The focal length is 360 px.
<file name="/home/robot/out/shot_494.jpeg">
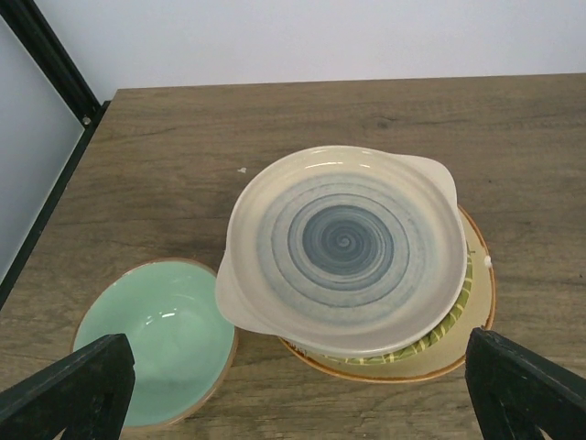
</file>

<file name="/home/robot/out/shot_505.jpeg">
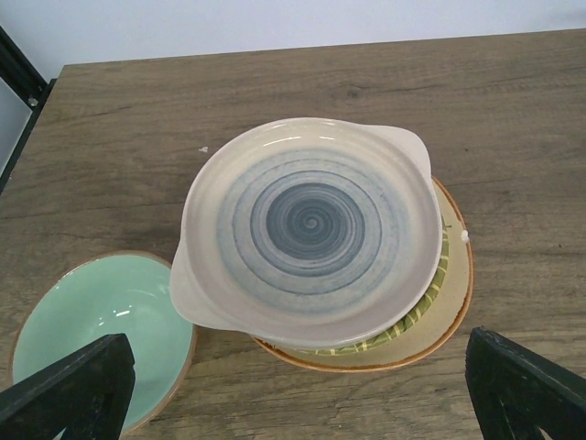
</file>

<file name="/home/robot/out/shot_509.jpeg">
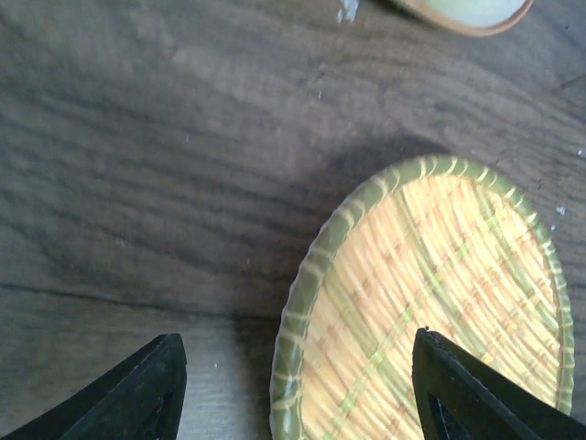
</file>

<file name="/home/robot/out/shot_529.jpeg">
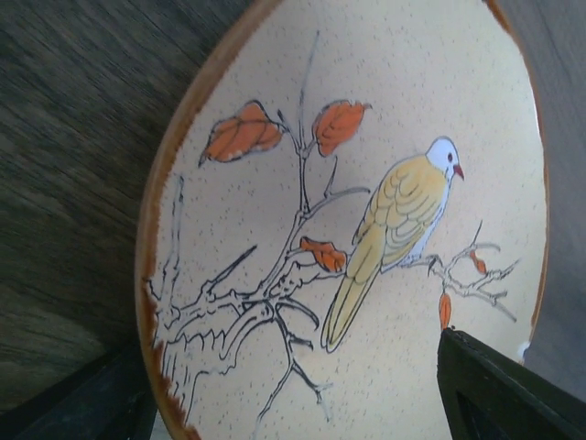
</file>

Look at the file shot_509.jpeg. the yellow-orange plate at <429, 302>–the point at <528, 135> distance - 14.3 centimetres
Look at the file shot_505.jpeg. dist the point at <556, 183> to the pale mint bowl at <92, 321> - 41.3 centimetres
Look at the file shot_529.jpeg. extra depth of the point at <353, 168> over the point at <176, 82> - 2.6 centimetres
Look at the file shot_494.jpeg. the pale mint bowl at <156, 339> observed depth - 28.7 centimetres
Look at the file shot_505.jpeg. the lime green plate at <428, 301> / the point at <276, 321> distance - 10.3 centimetres
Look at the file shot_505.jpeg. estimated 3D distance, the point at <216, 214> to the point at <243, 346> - 10.3 centimetres
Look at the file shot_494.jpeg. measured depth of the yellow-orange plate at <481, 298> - 27.7 centimetres
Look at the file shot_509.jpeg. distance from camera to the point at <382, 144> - 16.8 centimetres
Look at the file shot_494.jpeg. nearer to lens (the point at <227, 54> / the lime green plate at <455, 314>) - The lime green plate at <455, 314>
